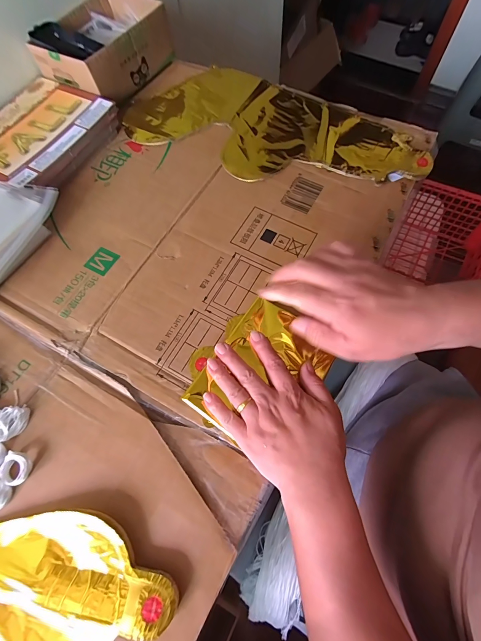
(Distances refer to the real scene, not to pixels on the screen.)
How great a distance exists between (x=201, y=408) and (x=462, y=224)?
0.873 metres

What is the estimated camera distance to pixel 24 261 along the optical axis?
0.384m

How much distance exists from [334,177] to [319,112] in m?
0.126

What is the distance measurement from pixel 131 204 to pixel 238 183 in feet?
0.487

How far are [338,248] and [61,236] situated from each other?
0.351m

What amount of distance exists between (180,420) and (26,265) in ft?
0.927

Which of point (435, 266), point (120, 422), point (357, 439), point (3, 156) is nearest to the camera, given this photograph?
point (120, 422)

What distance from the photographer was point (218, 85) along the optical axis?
1.644ft

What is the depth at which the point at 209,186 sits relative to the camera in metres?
0.411

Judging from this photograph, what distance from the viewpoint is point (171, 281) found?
35.5 centimetres

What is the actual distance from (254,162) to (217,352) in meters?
0.281

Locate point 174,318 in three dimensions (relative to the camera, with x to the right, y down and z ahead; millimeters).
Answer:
(-75, -1, 338)

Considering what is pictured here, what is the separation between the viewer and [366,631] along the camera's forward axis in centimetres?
18.3

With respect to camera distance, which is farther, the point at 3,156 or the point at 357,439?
the point at 3,156

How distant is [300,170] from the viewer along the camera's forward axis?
41.8 centimetres

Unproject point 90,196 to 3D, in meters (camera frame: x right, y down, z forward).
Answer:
(-0.210, -0.173, 0.427)

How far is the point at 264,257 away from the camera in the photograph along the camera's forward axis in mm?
366

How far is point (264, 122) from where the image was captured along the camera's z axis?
0.445 metres

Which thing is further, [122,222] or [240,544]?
[122,222]

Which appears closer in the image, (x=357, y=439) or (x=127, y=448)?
(x=127, y=448)

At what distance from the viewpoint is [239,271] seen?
36.0 cm

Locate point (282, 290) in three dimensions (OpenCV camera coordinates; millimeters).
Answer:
(37, -26, 261)

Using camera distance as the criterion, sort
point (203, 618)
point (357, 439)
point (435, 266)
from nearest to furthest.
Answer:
1. point (203, 618)
2. point (357, 439)
3. point (435, 266)
